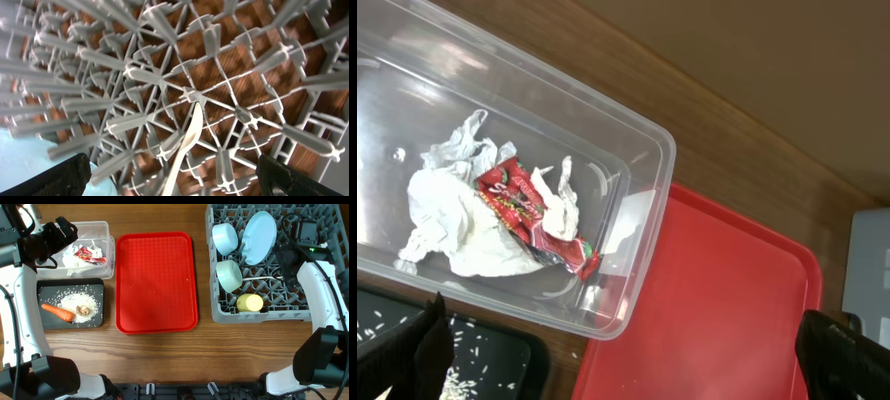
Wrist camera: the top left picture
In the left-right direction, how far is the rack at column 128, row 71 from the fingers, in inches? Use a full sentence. Relative to the jaws, the side-to-side position of the rack at column 128, row 71 is 1.5in left.
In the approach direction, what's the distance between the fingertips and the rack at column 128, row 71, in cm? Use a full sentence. The gripper's remaining advance to be level with the rack at column 128, row 71 is 7.1cm.
